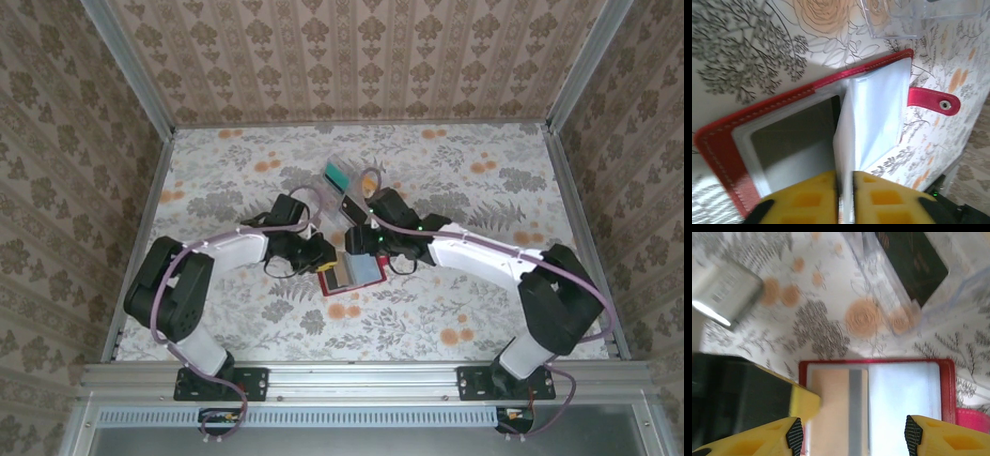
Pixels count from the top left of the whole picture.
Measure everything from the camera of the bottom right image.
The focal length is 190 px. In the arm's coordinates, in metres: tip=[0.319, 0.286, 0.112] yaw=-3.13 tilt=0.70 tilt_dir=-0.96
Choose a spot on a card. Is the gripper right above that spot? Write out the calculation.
Card: pixel (841, 415)
Going straight down, the gripper lands at: (895, 401)
Gap right in the image ~ -0.050 m
Gap up in the image ~ -0.013 m
Image right, in the arm's axes = (cos(yaw), sin(yaw)) = (cos(-3.13), sin(-3.13)) = (-1.000, -0.012)
Image up, in the arm's axes = (-sin(yaw), cos(yaw)) = (0.012, -1.000)
Move = gap right * image right + gap up * image up = -0.050 * (-1.000, -0.012) + (-0.013) * (0.012, -1.000) = (0.050, 0.014) m
Target = tip + move = (0.319, 0.286) + (0.050, 0.014) = (0.369, 0.300) m
Length of the move = sqrt(0.050**2 + 0.014**2) = 0.052 m
Lined up (within 0.02 m)? 0.052 >= 0.02, so no
